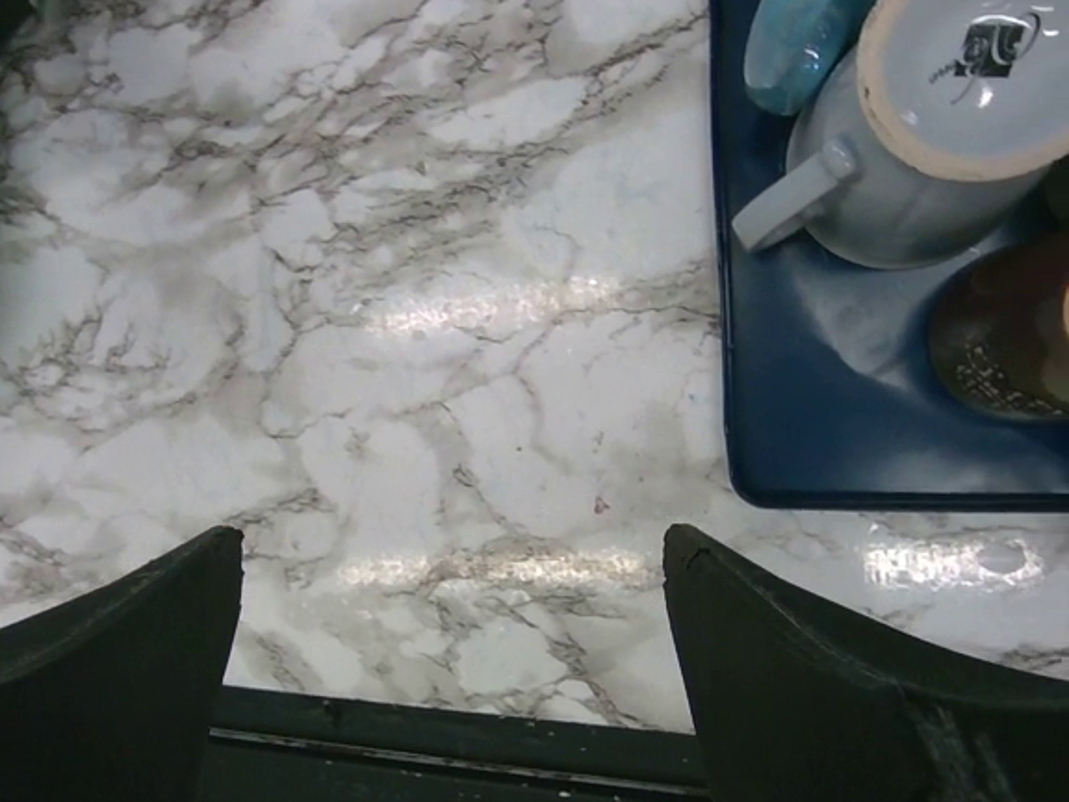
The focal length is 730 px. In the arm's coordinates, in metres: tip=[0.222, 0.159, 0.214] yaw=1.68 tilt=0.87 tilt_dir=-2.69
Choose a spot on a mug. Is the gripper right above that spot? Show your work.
Mug: pixel (940, 121)
Where the gripper would land: (627, 462)
Gap right in the image ≈ 0.104 m
Gap up in the image ≈ 0.105 m
Image right, in the arm's axes = (cos(yaw), sin(yaw)) = (cos(1.68), sin(1.68)) = (-0.109, 0.994)
Image up, in the arm's axes = (-sin(yaw), cos(yaw)) = (-0.994, -0.109)
Move = gap right · image right + gap up · image up = 0.104 · (-0.109, 0.994) + 0.105 · (-0.994, -0.109) = (-0.116, 0.092) m
Target = tip + move = (0.222, 0.159) + (-0.116, 0.092) = (0.106, 0.251) m
Length of the move = √((-0.116)² + 0.092²) = 0.148 m
Lined up (within 0.02 m)? 0.148 ≥ 0.02, so no
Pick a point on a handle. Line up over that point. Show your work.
Handle: pixel (774, 214)
Where the gripper would land: (627, 462)
Gap right in the image ≈ 0.062 m
Gap up in the image ≈ 0.094 m
Image right, in the arm's axes = (cos(yaw), sin(yaw)) = (cos(1.68), sin(1.68)) = (-0.109, 0.994)
Image up, in the arm's axes = (-sin(yaw), cos(yaw)) = (-0.994, -0.109)
Move = gap right · image right + gap up · image up = 0.062 · (-0.109, 0.994) + 0.094 · (-0.994, -0.109) = (-0.100, 0.051) m
Target = tip + move = (0.222, 0.159) + (-0.100, 0.051) = (0.122, 0.210) m
Length of the move = √((-0.100)² + 0.051²) = 0.112 m
Lined up already (within 0.02 m)? 0.112 ≥ 0.02, so no
